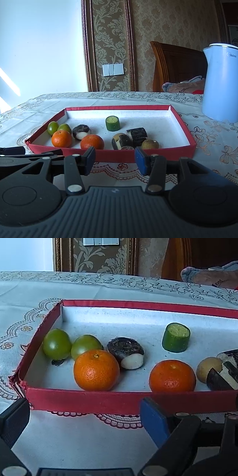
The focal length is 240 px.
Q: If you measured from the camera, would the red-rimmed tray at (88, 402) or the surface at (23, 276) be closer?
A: The red-rimmed tray at (88, 402).
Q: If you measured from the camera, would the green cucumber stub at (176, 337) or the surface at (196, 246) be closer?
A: The green cucumber stub at (176, 337).
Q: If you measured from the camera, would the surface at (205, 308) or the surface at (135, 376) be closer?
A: The surface at (135, 376).
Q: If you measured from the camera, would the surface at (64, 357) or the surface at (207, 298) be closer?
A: The surface at (64, 357).
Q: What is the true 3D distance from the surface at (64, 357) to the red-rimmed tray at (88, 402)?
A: ~8.1 centimetres.
